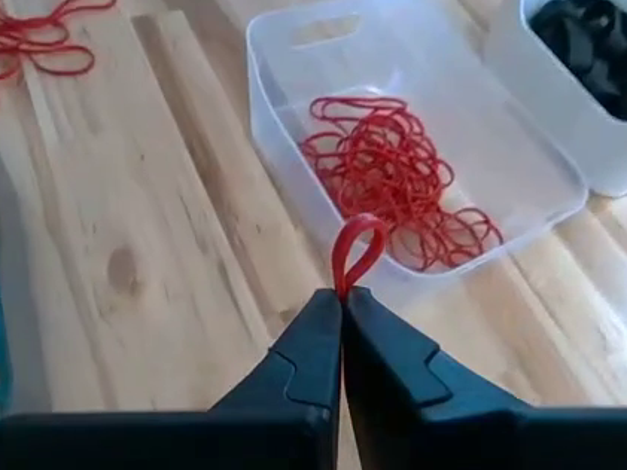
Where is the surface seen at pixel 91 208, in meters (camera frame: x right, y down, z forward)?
(-0.140, -0.016, 0.299)

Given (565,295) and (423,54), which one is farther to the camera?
(423,54)

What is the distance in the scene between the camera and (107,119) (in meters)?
0.334

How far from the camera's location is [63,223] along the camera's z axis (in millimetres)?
290

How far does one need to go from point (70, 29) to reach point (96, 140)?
116 mm

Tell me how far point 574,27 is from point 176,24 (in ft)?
1.055

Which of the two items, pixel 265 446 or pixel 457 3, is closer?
pixel 265 446

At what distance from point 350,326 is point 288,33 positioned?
0.911ft

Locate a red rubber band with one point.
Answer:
[358, 250]

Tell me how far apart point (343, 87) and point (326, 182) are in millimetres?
100

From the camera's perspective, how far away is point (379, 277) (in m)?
0.313

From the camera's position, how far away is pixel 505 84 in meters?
0.421

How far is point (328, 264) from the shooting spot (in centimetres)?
31.1

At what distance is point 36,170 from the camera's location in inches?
11.98

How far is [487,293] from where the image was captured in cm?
32.1

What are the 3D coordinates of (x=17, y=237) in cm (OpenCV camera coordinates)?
(-17.6, 0.1, 28.0)

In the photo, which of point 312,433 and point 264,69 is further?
point 264,69

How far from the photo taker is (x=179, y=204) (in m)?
0.312
